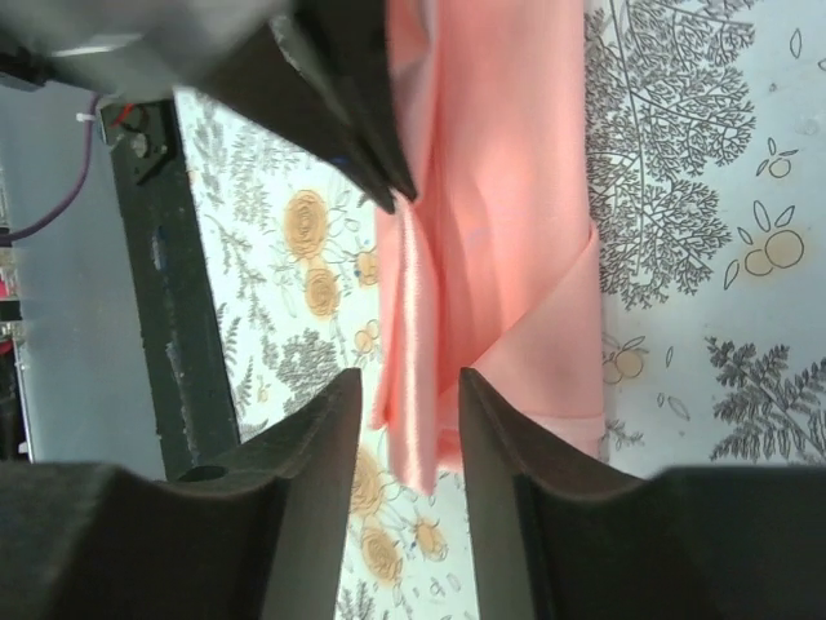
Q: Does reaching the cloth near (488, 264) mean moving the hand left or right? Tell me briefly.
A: With the gripper as reference, the cloth near (488, 264) sits to the right.
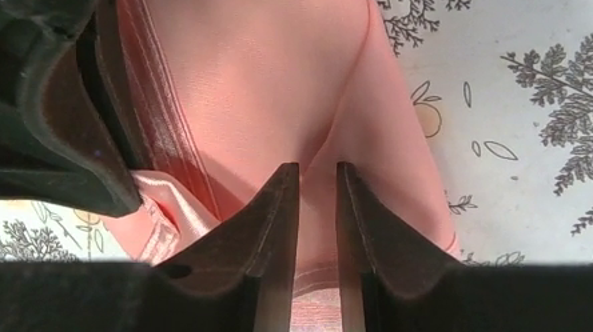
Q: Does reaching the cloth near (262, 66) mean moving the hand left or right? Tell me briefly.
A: With the gripper as reference, the cloth near (262, 66) sits to the left.
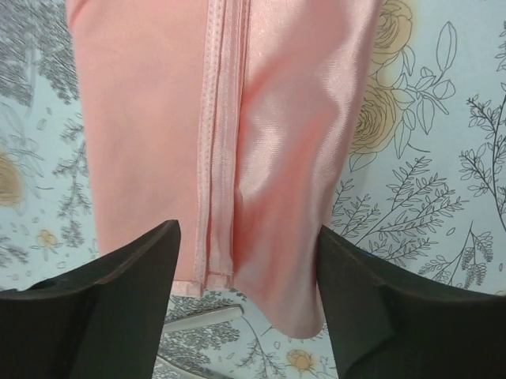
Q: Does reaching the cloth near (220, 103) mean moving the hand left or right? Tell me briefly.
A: With the gripper as reference, the cloth near (220, 103) sits to the left.
